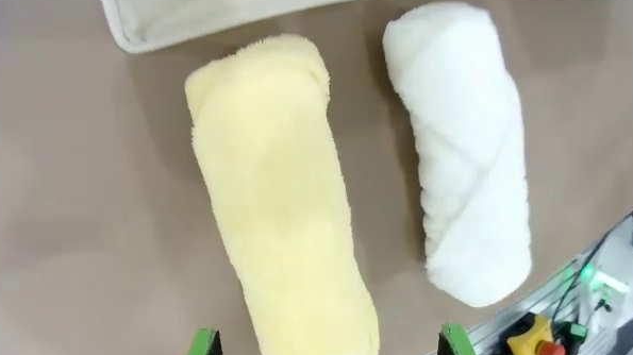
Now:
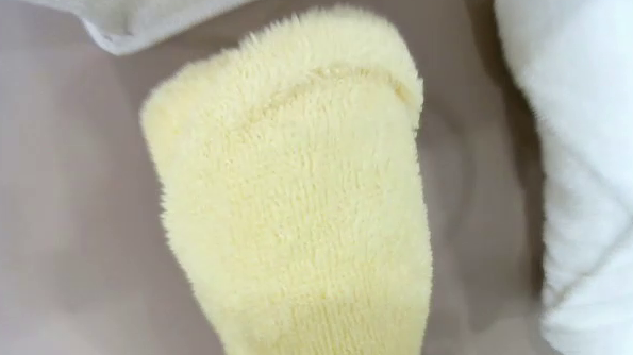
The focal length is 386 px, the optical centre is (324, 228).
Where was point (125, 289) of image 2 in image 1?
[107, 232]
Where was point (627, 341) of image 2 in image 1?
[497, 274]
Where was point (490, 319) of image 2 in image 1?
[388, 272]
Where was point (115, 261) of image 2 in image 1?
[103, 208]
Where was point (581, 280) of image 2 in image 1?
[450, 223]
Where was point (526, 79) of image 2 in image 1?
[401, 85]
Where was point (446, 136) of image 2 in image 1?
[348, 129]
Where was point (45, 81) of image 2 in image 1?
[69, 63]
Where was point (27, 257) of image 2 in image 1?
[26, 203]
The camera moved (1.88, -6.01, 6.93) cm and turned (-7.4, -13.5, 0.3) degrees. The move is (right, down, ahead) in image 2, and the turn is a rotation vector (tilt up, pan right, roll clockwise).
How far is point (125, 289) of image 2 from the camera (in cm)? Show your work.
Same point in image 1: (107, 232)
Lens distortion: too large to triangulate
Depth by eye ≈ 18.3 cm
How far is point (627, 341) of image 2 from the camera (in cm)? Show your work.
Same point in image 1: (497, 274)
Lens distortion: too large to triangulate
Depth by eye ≈ 15.7 cm
